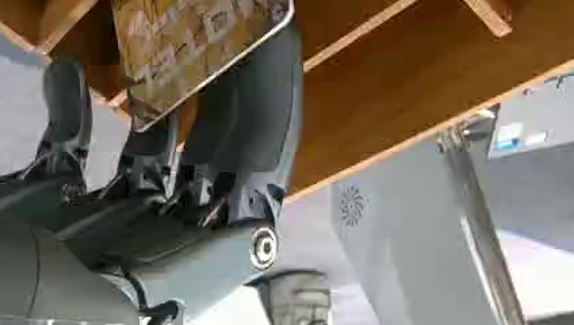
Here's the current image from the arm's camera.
Question: What's the distance to the spot at pixel <424, 301> from the camera position?
Answer: 1.171 meters

Question: Give me the range from the camera to the spot at pixel <405, 280>.
Answer: 1.178 meters

Question: Camera distance of the spot at pixel <406, 267>?
Answer: 1.194 meters

Question: How far does the camera sit from the spot at pixel <375, 201>?
Answer: 1.251 meters

Question: How far away does the spot at pixel <412, 220> sit from the point where this was shot?
Answer: 1.257 meters

Question: For this image, is the spot at pixel <394, 257> less than 0.5 meters away from the camera? Yes or no?
Answer: No

Question: depth from camera for the spot at pixel <368, 230>
Answer: 1.277 meters

